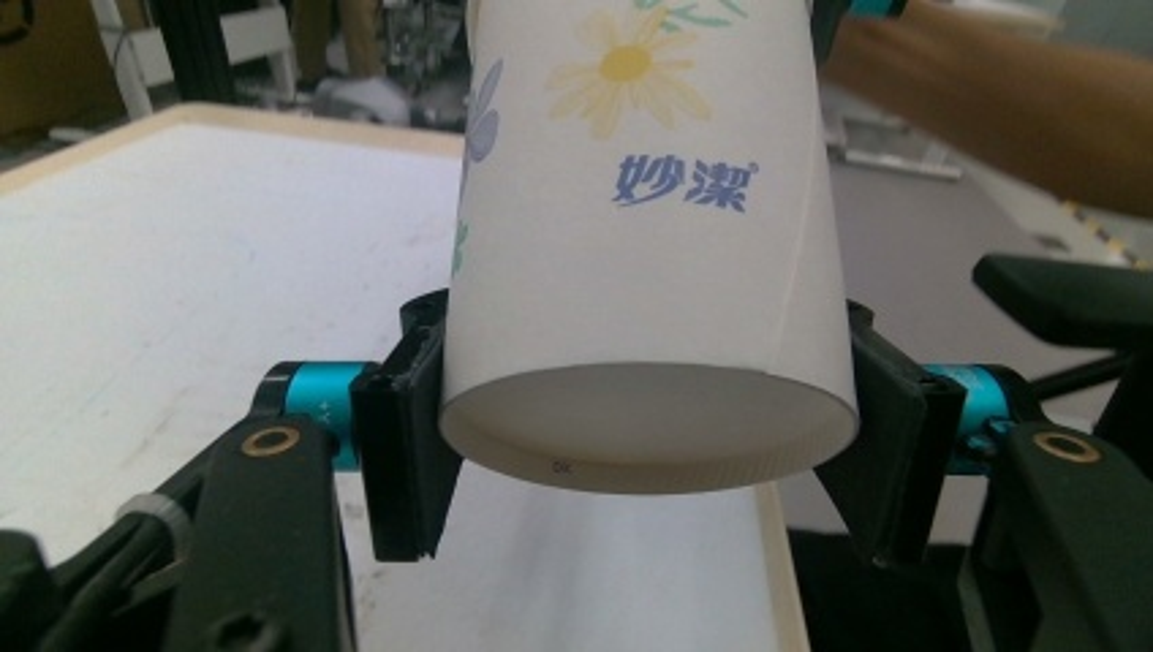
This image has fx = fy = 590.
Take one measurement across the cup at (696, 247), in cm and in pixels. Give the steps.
Actual size ≈ 5.3 cm
Opposite edges: (455, 247), (836, 247)
Apparent size = 836 − 455 = 381 px
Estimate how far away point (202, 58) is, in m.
1.173
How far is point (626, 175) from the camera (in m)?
0.072
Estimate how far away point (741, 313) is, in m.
0.068
